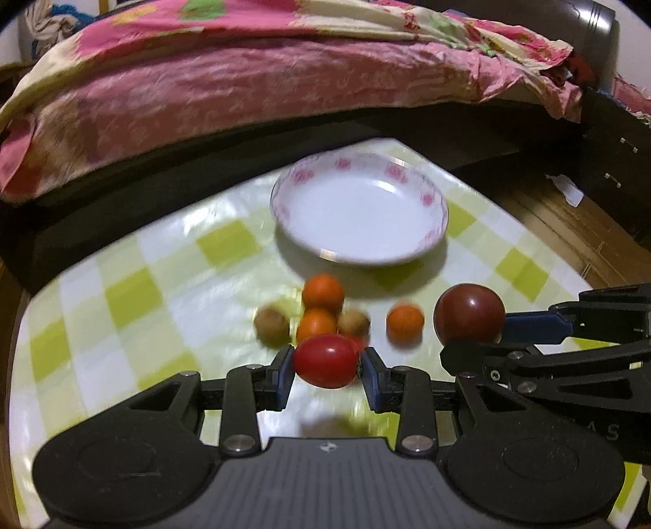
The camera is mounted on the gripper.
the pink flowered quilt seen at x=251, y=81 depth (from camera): 28.9 cm
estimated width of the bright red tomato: 3.0 cm
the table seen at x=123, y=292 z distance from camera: 24.5 cm
